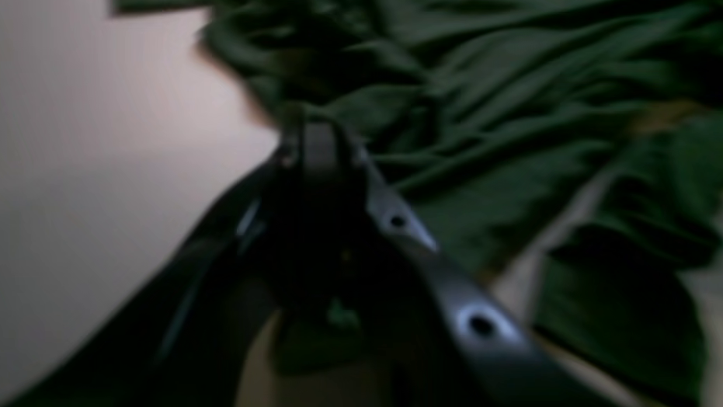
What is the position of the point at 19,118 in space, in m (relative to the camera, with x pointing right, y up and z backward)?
(-0.208, 0.052, -0.235)

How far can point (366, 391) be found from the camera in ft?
0.67

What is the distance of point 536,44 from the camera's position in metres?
0.36

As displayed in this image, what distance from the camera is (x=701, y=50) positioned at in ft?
1.20

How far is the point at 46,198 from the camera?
218 mm

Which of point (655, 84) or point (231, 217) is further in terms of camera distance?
point (655, 84)

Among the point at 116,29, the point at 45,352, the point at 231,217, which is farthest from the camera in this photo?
the point at 116,29

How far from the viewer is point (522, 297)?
0.828 ft

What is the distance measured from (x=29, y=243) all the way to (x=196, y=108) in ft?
0.41

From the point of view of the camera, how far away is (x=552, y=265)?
262mm

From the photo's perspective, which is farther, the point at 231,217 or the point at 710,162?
the point at 710,162

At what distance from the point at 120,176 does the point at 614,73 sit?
0.36 m

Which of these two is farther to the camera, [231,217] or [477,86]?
[477,86]

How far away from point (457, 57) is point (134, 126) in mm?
240

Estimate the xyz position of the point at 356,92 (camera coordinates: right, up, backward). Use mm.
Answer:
(-4, 77, -293)

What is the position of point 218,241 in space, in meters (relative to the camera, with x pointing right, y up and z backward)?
(-0.027, -0.007, -0.077)

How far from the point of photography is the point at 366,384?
0.674 ft

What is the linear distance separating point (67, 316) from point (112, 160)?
92 millimetres

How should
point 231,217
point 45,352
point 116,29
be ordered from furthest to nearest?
point 116,29 → point 45,352 → point 231,217

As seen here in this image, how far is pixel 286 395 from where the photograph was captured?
0.642 ft

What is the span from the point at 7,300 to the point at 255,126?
16.5 centimetres

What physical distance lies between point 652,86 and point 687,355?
205mm

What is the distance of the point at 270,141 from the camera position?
0.27 meters
